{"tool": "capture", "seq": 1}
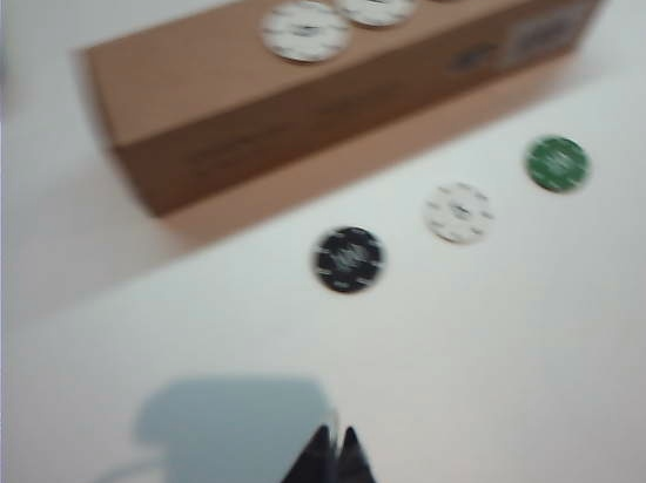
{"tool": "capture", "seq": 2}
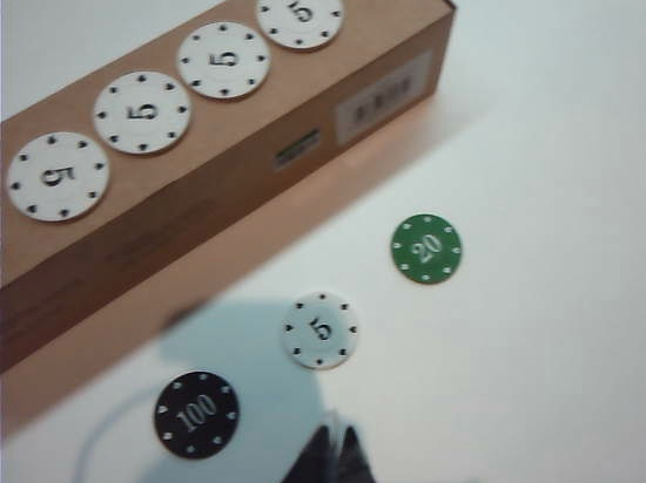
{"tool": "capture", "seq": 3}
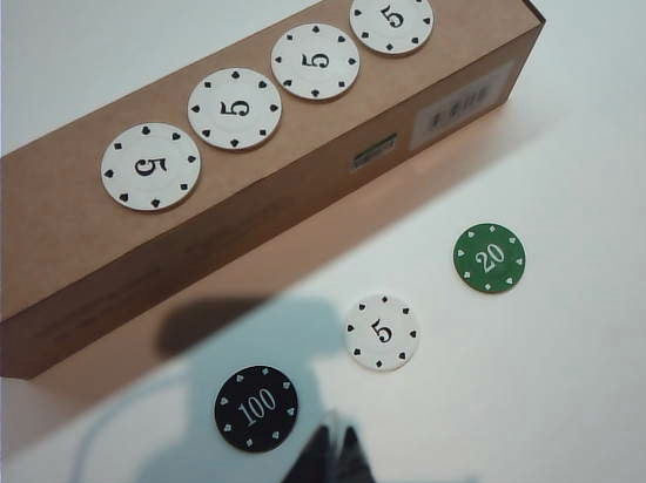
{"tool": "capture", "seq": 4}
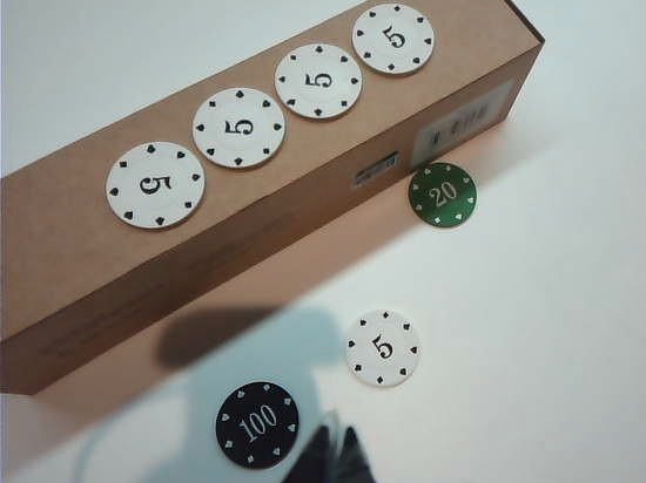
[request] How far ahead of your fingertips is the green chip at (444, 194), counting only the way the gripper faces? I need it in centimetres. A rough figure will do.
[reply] 21 centimetres
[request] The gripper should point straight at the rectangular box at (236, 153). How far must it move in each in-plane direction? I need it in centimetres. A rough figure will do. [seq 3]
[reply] 5 centimetres to the left; 0 centimetres up
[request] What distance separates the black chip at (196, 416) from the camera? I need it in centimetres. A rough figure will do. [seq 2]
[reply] 25 centimetres
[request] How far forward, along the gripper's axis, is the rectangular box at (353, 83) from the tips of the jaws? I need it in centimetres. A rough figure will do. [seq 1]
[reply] 22 centimetres
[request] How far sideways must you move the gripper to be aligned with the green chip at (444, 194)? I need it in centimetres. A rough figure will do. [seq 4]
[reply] 4 centimetres to the right
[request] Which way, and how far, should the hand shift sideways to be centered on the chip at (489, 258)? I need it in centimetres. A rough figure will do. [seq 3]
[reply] 6 centimetres to the right
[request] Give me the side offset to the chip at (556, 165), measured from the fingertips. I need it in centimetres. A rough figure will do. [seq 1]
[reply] 11 centimetres to the right
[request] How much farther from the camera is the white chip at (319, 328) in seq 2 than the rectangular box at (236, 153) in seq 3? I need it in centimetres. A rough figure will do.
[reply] 5 centimetres
